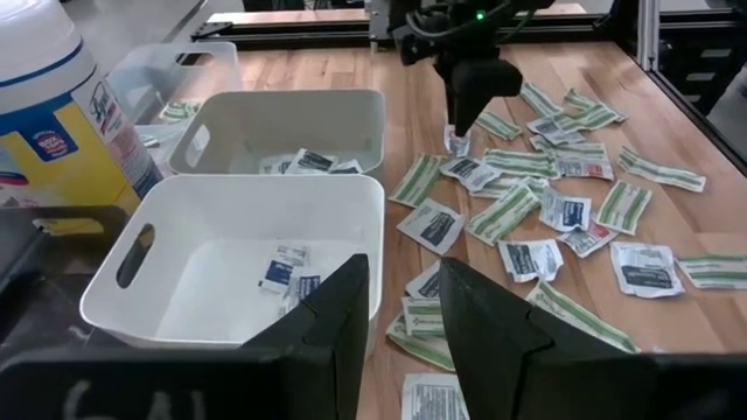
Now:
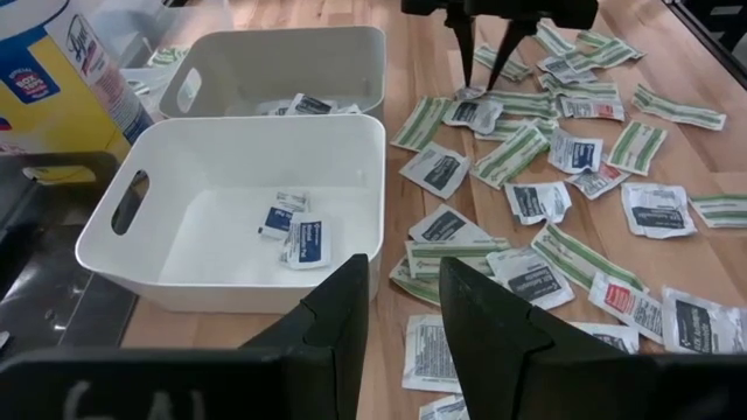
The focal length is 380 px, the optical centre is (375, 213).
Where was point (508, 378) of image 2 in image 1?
on the gripper
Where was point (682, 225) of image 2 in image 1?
[670, 285]
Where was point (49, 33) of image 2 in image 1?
[75, 99]
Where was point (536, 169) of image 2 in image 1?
[528, 227]
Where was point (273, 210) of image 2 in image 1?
[274, 263]
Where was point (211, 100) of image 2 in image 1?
[218, 154]
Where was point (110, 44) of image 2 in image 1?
[124, 98]
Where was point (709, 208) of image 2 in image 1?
[694, 268]
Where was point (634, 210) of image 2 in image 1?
[623, 269]
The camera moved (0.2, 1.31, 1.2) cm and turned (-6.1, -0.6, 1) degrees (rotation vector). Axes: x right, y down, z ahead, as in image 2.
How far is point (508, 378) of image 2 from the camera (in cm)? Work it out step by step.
In image 1: it moves with the camera, so can't triangulate
Estimated depth ≈ 6.6 cm
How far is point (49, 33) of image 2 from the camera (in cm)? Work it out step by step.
In image 1: (75, 99)
Lens distortion: small
Without the rotation = (75, 99) rotated by (6.1, 0.6, -1) degrees = (68, 60)
Shift in y = 60 - 33 = 27 px
Pixels from centre = 60 - 213 = -153 px
Depth = (focal length · move down - pixels from centre · move ahead) / shift = (380 · 1.31 - (-153) · 1.2) / 27 = (497.8 - (-183.6)) / 27 = 681.4 / 27 = 25.2 cm
